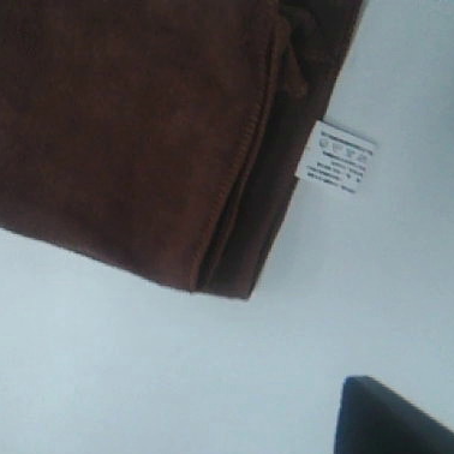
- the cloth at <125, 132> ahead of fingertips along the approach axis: 0.166 m
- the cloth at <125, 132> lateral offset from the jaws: 0.008 m left
